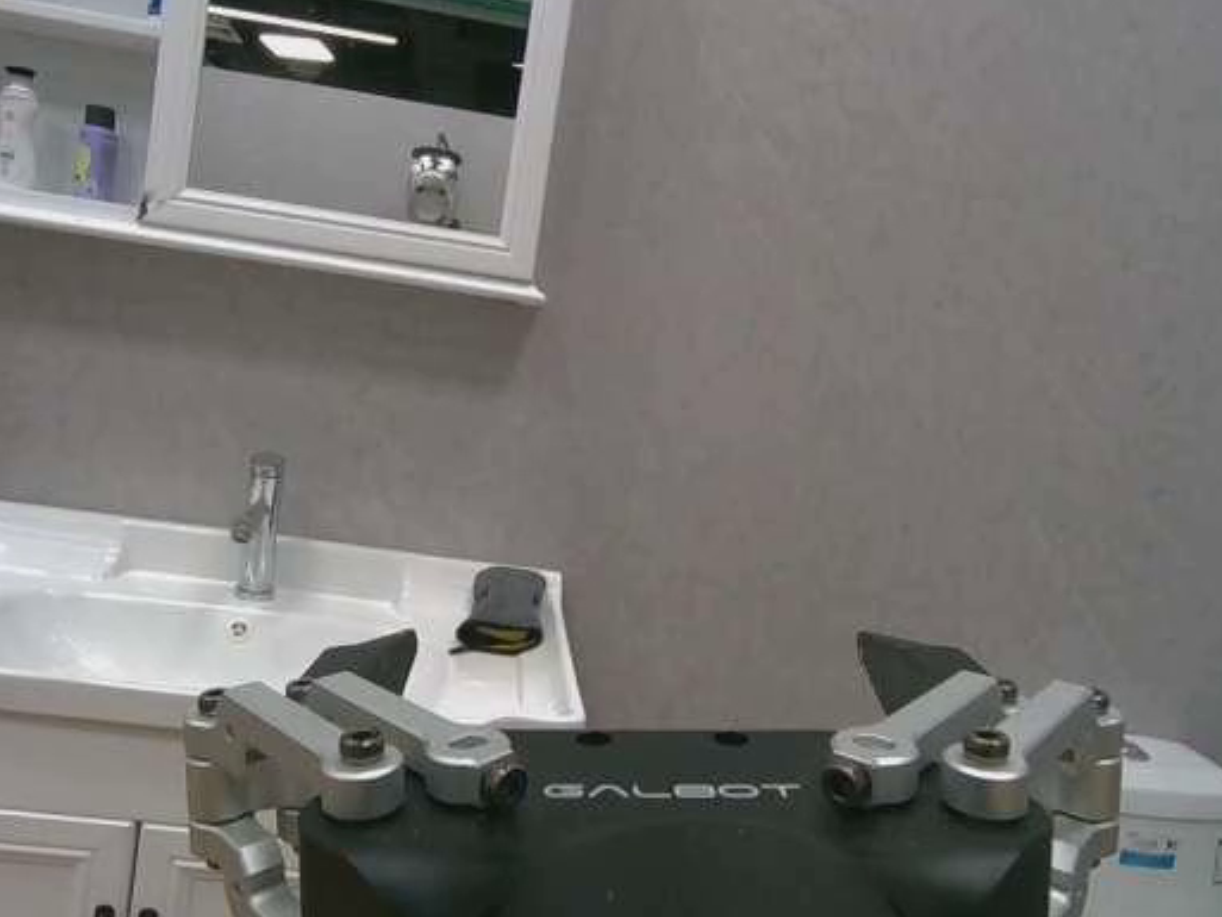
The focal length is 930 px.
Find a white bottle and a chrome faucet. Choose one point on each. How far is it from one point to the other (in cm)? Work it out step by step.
White bottle: pixel (15, 160), depth: about 109.9 cm
Chrome faucet: pixel (253, 529), depth: about 113.5 cm
Difference across the image: about 52.3 cm
Depth difference = 113.5 - 109.9 = 3.6 cm
Total distance = sqrt(difference across the image^2 + depth difference^2) = sqrt(52.3^2 + 3.6^2) = 52.4 cm
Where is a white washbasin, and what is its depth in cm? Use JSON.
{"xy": [29, 608], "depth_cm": 106.6}
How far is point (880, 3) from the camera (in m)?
1.171
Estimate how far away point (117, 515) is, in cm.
122.1
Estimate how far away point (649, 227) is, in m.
1.195
